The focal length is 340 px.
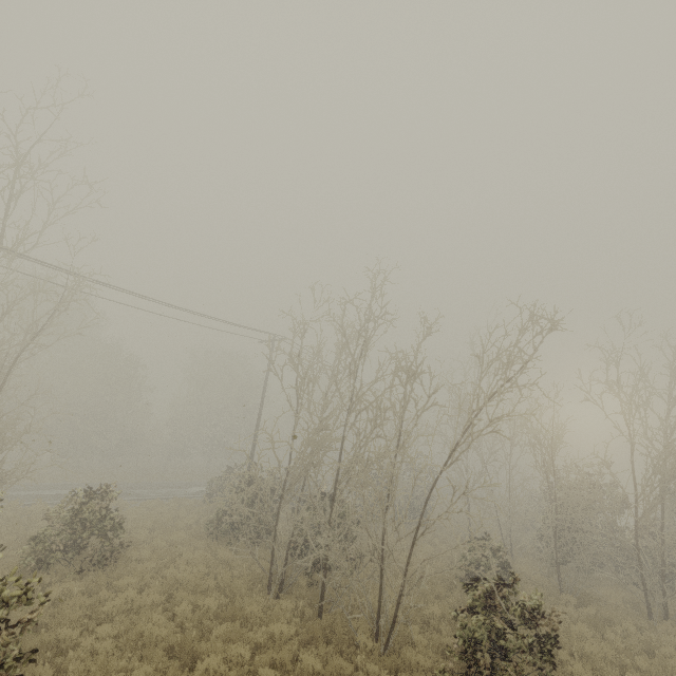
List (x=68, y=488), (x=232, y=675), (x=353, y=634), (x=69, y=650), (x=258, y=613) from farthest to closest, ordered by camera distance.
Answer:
(x=68, y=488), (x=258, y=613), (x=353, y=634), (x=69, y=650), (x=232, y=675)

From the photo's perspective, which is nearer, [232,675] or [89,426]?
[232,675]

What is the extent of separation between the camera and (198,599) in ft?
32.8

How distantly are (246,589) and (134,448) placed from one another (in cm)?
3082

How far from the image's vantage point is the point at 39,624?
8523 mm

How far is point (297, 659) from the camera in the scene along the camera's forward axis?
855 centimetres

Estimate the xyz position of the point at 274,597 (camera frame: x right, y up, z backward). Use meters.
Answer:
(-2.19, -8.87, -11.56)

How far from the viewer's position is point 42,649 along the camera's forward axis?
7.26 metres

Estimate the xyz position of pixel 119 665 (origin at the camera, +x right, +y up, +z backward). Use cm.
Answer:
(-461, -692, -714)

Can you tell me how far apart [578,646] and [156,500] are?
22.9 metres

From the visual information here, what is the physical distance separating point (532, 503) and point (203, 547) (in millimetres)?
25688

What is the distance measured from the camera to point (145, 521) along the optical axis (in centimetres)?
1703

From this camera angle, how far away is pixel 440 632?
10.4 metres

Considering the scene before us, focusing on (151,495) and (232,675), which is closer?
(232,675)

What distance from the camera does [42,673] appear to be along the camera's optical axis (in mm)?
6473

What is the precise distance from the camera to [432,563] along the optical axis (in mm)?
17016

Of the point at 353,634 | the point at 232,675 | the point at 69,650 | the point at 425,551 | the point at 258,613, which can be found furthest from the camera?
the point at 425,551

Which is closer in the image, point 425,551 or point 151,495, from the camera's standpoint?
point 425,551

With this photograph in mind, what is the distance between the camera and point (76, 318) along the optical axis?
112ft

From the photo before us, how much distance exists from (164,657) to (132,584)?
4.16m
